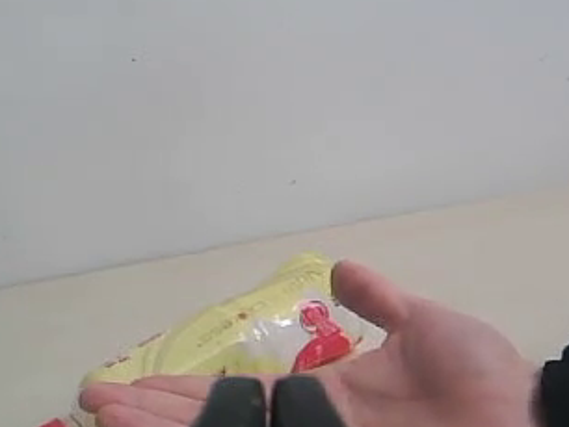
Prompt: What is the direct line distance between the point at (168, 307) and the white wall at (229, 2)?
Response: about 217 mm

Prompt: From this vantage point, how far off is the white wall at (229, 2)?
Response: about 625 mm

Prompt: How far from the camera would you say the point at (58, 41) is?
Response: about 647 mm

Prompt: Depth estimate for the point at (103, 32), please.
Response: about 642 mm

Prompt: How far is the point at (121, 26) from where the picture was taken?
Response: about 639 mm

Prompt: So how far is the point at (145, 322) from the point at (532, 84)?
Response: about 314 mm

